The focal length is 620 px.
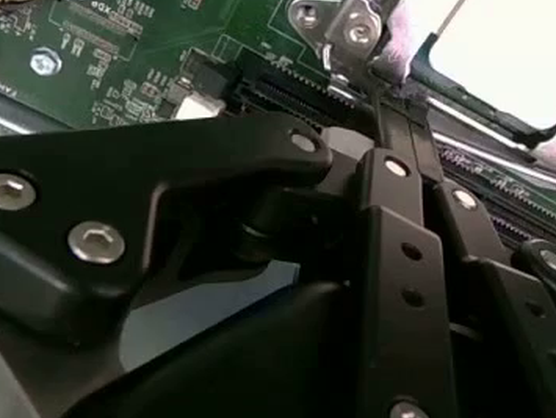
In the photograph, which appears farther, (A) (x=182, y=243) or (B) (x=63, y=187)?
(A) (x=182, y=243)

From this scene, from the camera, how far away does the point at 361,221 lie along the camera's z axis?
9.9 centimetres

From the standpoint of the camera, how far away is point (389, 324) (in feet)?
0.25

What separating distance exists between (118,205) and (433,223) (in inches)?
2.43

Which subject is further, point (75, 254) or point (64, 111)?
point (64, 111)

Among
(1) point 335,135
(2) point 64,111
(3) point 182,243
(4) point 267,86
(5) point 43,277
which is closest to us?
(5) point 43,277

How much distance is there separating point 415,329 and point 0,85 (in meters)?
0.14

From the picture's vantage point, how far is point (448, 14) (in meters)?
0.14

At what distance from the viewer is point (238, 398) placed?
0.07 m

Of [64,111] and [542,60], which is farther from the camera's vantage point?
[64,111]

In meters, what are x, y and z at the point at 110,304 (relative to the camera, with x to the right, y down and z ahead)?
(-0.018, 0.010, 0.072)

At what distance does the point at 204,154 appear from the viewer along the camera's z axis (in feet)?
0.32

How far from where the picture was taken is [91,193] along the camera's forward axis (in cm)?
8.2

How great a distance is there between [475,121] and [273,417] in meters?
0.11

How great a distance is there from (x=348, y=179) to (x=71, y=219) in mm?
55

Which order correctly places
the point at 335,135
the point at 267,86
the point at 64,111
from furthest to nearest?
the point at 64,111, the point at 267,86, the point at 335,135

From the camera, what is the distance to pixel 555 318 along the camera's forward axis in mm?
90

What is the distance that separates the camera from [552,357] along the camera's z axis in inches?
3.23

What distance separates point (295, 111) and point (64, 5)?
0.06 m

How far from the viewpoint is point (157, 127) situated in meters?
0.10

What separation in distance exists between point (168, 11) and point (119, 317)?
0.10 m

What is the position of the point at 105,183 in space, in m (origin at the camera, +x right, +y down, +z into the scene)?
(-0.022, -0.003, 0.084)

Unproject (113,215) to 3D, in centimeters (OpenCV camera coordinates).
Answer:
(-2.0, 0.1, 8.0)
